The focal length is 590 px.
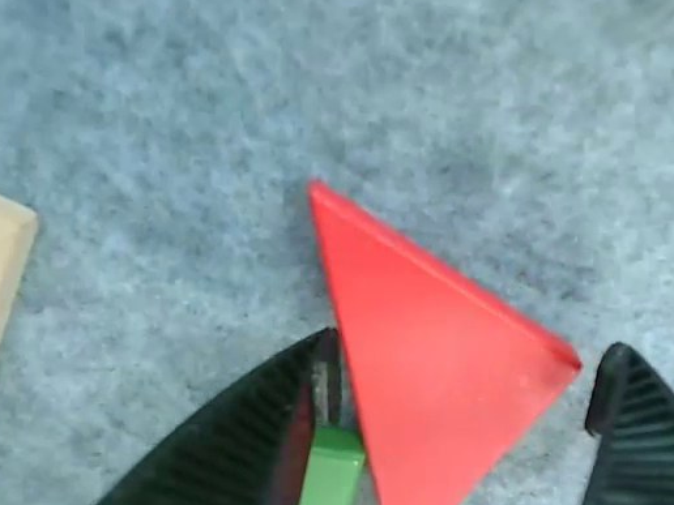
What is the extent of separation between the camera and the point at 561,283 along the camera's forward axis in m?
0.123

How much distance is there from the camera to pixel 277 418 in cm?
9.8

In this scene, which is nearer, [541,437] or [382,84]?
[382,84]

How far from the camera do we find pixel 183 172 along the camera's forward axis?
0.385ft

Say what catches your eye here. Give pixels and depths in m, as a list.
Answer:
- red triangle (427,339): 0.117 m
- worktop (141,55): 0.110 m

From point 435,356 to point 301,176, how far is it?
0.045m

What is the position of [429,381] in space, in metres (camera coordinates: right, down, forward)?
(0.019, 0.026, 0.119)

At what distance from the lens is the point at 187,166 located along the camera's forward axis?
0.384 feet

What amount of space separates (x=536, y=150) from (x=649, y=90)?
0.024 m

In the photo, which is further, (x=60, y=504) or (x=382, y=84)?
(x=60, y=504)

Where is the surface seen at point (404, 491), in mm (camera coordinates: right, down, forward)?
(15, 52, 129)

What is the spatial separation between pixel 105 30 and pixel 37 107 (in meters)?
0.020

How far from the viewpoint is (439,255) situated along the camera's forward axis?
0.121 meters

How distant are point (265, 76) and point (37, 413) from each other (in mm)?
92

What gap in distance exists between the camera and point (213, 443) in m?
0.092

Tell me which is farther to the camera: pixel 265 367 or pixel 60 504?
pixel 60 504

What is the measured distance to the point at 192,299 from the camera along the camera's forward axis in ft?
0.417

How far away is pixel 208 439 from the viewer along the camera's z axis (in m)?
0.093
